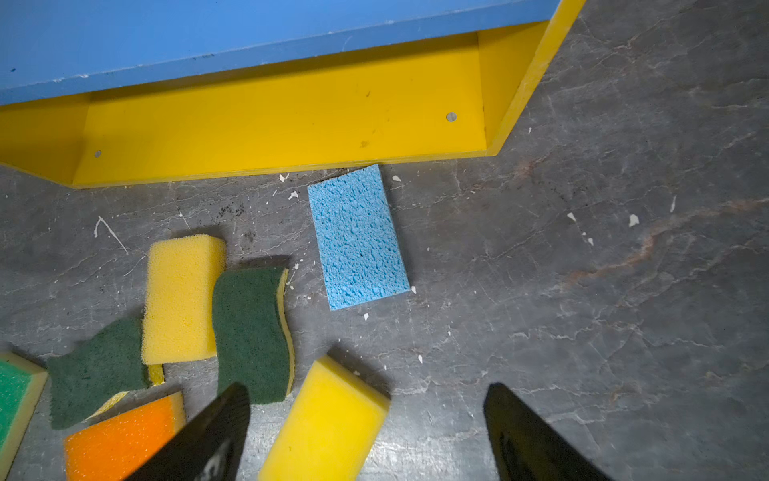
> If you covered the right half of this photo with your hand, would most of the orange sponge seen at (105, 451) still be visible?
yes
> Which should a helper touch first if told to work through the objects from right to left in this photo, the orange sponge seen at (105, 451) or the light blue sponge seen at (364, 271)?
the light blue sponge
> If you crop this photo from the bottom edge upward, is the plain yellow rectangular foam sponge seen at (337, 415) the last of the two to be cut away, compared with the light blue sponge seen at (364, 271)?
no
